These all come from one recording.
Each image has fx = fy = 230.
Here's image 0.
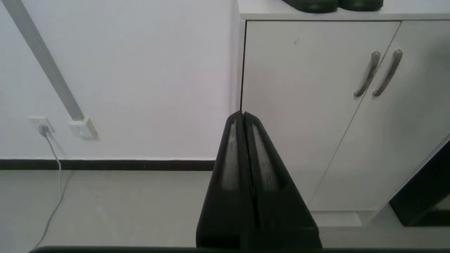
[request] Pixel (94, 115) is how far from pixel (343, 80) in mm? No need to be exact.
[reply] 870 millimetres
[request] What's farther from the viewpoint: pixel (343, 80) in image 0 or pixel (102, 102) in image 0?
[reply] Pixel (102, 102) in image 0
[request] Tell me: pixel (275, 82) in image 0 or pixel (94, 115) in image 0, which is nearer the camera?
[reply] Pixel (275, 82) in image 0
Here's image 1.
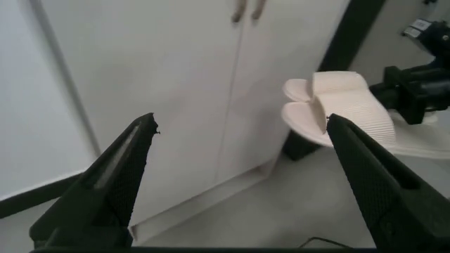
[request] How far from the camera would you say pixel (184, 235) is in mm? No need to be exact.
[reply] 737 millimetres
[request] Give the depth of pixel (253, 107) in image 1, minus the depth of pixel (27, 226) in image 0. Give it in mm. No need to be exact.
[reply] -367 millimetres
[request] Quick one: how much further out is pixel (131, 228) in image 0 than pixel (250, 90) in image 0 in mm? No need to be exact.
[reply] 464 millimetres
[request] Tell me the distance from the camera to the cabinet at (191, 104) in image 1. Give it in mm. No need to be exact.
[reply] 431 millimetres
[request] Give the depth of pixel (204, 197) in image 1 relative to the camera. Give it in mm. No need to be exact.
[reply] 800 millimetres
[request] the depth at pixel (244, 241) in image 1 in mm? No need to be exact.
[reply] 752 millimetres
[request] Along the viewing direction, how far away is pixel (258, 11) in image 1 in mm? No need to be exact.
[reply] 393 millimetres
